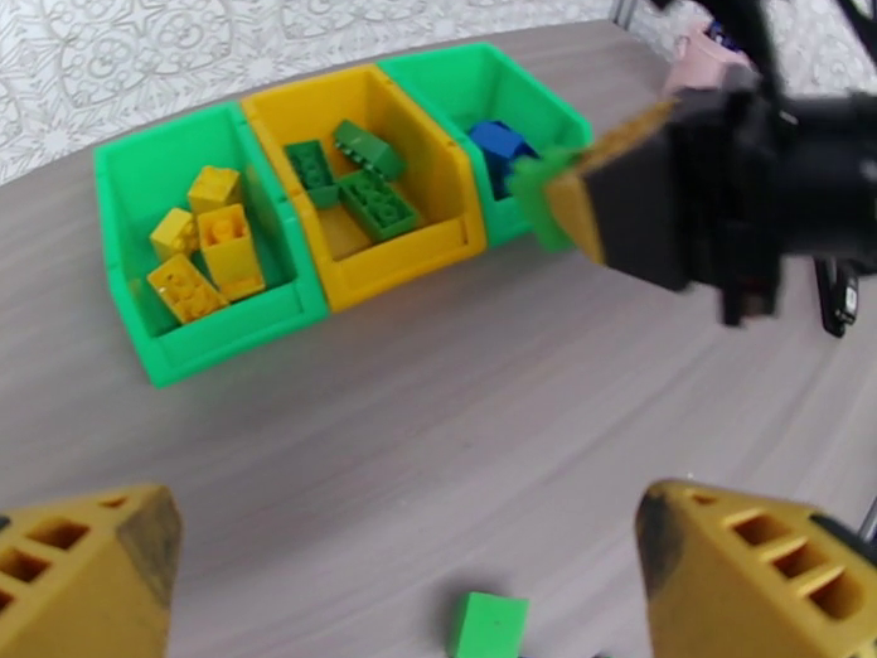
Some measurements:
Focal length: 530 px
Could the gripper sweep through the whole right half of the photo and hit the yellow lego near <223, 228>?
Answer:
no
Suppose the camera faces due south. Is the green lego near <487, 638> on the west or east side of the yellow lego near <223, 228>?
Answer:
west
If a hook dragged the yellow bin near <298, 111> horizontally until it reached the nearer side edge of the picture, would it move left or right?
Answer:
left
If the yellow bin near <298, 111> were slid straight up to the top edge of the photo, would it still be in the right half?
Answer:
no
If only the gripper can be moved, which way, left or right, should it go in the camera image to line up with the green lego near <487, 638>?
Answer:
right
